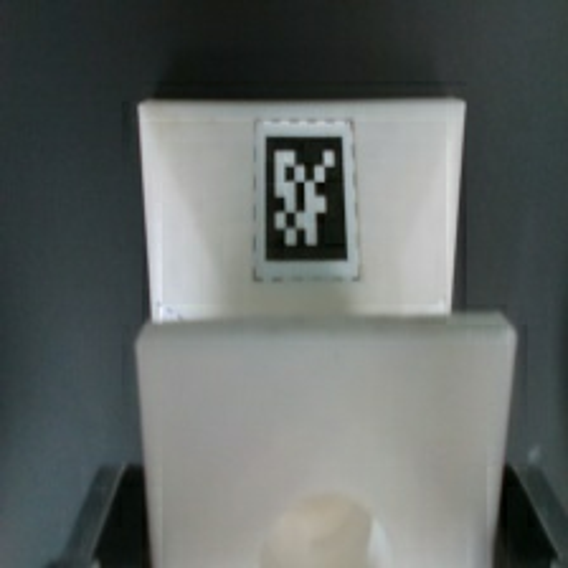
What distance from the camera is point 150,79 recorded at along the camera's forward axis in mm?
113

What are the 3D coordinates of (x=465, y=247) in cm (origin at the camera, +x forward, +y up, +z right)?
(12.4, 0.6, 5.5)

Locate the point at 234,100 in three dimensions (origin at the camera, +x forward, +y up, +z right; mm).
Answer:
(114, 29, -15)

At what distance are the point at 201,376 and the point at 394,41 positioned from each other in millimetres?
81

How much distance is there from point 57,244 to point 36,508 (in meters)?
0.053

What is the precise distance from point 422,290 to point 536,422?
5.7 centimetres

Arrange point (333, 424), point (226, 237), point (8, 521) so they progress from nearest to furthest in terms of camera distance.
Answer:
point (333, 424) → point (226, 237) → point (8, 521)

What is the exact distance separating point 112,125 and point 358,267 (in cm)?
7.3

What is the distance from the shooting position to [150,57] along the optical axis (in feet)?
0.366

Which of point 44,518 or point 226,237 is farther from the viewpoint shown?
point 44,518

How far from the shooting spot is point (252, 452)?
0.215 feet

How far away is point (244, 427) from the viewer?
65 mm

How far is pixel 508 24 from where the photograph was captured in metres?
0.113

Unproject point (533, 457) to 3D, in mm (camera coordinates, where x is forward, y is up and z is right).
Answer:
(137, -34, 84)

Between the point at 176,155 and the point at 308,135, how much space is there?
0.115 ft

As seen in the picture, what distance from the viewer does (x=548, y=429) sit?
0.135 m

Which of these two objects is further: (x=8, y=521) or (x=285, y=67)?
(x=8, y=521)

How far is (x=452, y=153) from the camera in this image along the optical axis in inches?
4.47

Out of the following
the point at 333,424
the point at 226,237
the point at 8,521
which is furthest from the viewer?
the point at 8,521

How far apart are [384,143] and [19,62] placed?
102mm

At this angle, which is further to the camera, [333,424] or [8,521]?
[8,521]

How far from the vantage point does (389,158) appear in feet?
0.361

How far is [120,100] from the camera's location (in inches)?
4.47
